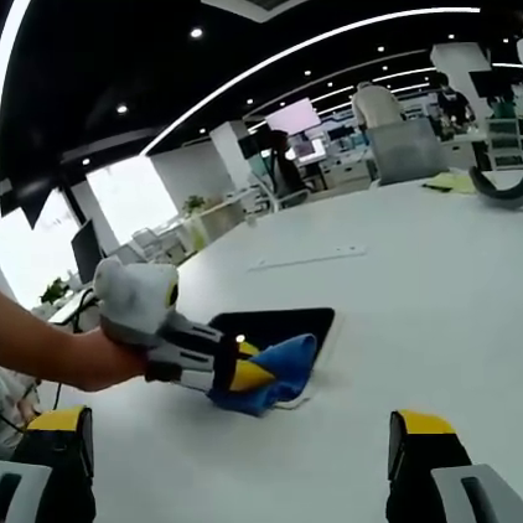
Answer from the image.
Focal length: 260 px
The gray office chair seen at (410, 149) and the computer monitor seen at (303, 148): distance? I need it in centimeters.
179.4 cm
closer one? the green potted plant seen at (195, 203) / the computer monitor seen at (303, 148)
The computer monitor
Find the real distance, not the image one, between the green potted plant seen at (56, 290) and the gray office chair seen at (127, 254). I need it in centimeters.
118.2 cm
